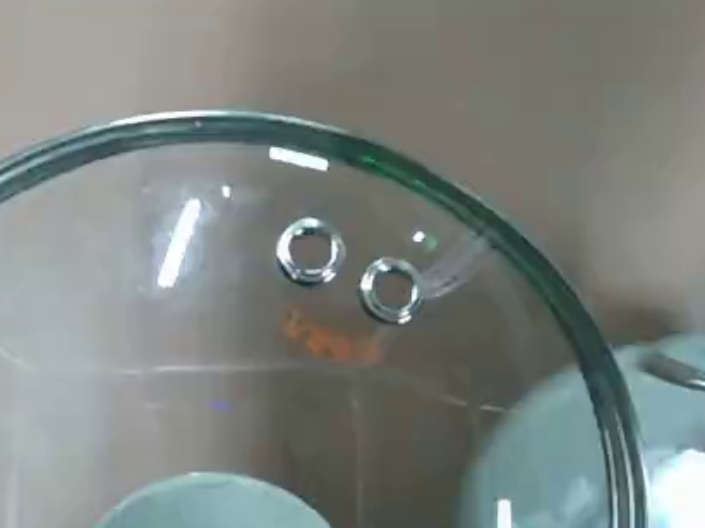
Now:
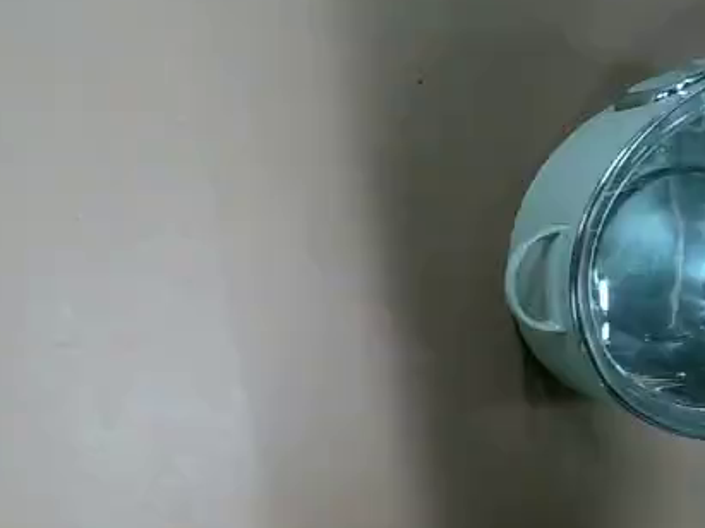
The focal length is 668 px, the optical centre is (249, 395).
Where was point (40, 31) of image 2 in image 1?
out of view
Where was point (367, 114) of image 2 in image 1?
hidden
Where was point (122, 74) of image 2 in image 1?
[13, 129]
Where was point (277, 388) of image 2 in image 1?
out of view
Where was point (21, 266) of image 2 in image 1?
out of view
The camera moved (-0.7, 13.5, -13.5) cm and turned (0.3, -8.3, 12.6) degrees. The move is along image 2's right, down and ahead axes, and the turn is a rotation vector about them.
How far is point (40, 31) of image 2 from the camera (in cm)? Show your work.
Match in image 1: out of view, so can't triangulate
Estimated depth ≈ 52.6 cm
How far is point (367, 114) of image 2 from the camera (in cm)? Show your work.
Match in image 1: hidden, so can't triangulate
Estimated depth ≈ 53.3 cm
